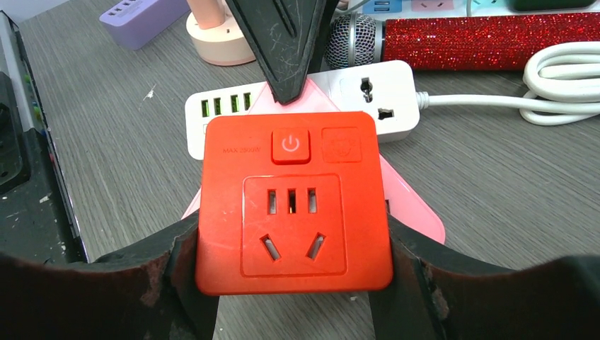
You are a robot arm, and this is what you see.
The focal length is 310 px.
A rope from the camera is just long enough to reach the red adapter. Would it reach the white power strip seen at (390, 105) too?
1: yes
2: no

2: no

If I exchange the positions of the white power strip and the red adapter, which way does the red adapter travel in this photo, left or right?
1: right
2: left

1: right

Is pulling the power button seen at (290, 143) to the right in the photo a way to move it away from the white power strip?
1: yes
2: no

2: no

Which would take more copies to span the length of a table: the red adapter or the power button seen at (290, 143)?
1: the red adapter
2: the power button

2: the power button

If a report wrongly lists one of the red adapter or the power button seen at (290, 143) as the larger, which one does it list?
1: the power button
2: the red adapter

1: the power button

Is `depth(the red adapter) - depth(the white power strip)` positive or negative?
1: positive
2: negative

2: negative

